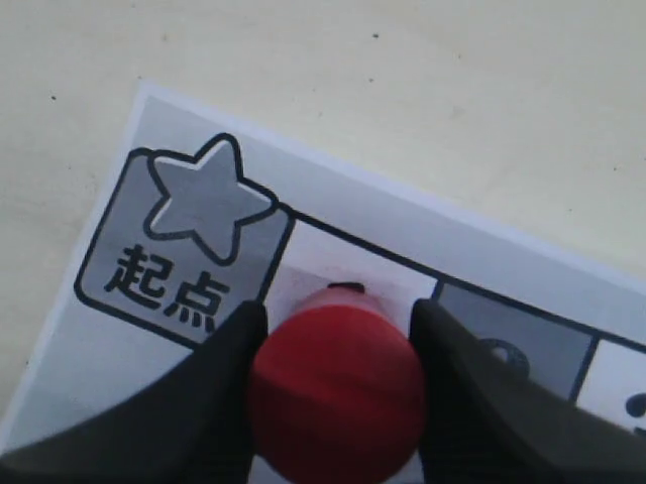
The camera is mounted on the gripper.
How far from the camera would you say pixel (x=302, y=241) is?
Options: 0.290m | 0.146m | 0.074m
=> 0.146m
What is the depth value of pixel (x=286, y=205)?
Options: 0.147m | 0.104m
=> 0.147m
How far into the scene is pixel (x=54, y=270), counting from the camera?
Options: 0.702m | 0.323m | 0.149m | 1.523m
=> 0.149m
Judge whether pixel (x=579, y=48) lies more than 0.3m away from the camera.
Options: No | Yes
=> No
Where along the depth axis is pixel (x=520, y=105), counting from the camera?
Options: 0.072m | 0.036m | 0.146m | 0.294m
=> 0.146m
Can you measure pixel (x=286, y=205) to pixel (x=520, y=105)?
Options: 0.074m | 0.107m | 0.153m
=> 0.074m
